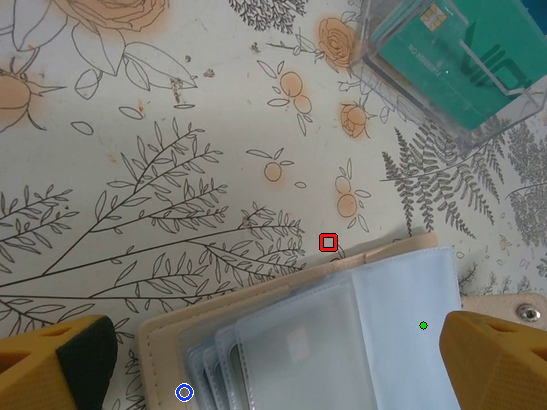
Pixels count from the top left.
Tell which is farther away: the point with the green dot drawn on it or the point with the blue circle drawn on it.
The point with the green dot drawn on it.
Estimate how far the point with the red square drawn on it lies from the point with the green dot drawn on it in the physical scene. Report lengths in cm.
6.5 centimetres.
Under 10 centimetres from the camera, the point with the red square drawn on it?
No.
